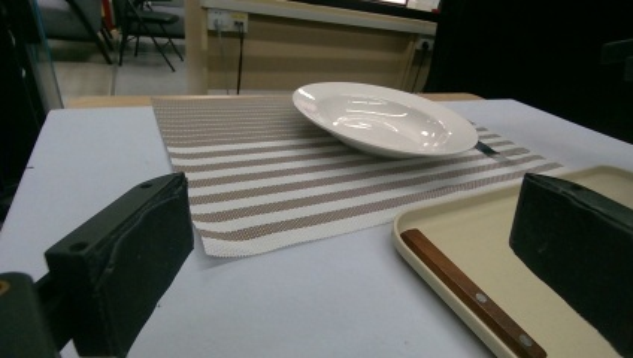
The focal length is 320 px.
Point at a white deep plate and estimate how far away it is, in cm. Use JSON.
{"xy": [387, 123], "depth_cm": 42.5}
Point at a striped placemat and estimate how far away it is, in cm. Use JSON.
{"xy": [288, 190], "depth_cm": 26.7}
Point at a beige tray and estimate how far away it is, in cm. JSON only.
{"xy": [466, 225], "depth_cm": 25.7}
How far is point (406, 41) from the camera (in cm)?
188.5
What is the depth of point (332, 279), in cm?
19.3
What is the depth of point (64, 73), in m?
2.475
